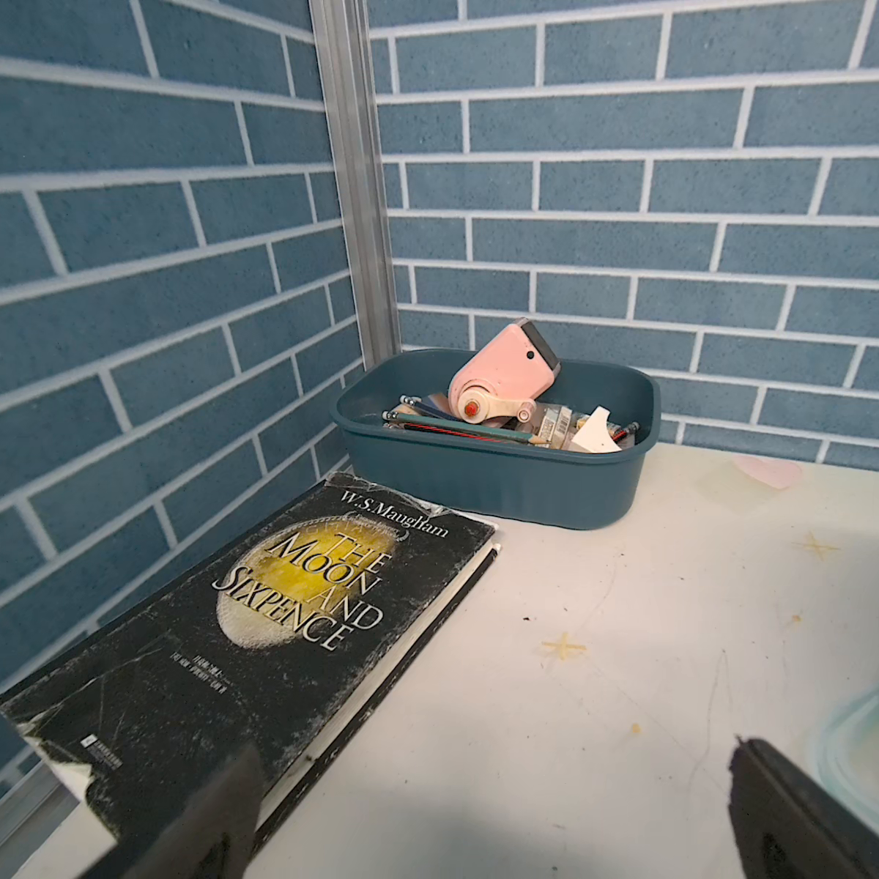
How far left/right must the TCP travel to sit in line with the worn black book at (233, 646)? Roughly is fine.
Left by 5 inches
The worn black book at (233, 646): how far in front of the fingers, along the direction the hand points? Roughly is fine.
About 5 inches
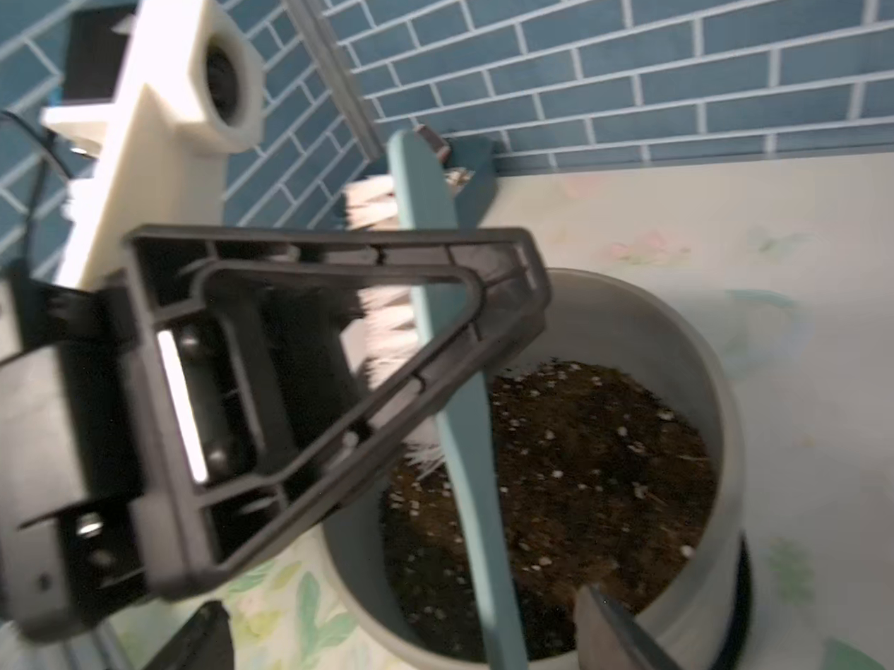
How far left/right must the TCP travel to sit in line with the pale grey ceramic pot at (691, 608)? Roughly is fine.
Right by 4 inches
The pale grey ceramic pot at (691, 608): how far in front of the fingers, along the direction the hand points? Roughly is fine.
About 2 inches
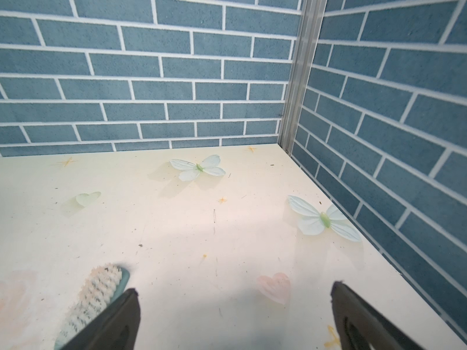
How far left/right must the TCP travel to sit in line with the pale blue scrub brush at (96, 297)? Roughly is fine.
Left by 5 inches
